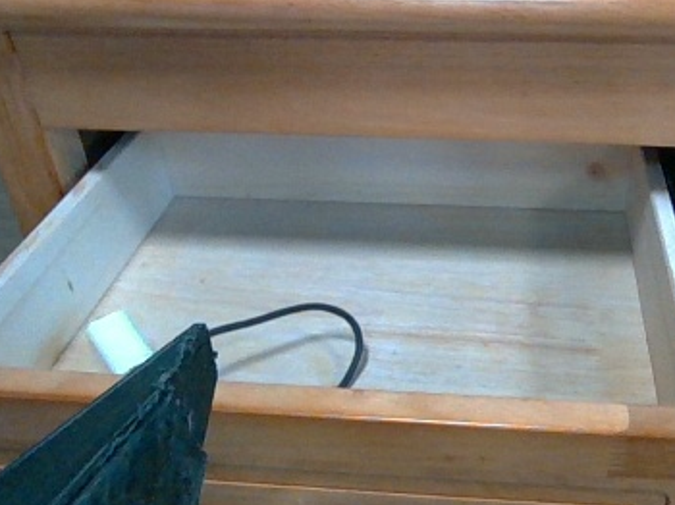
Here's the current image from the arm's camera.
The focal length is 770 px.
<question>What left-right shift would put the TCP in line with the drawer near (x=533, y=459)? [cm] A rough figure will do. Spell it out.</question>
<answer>Right by two centimetres.</answer>
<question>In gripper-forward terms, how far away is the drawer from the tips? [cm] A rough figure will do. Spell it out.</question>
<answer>Eleven centimetres.</answer>
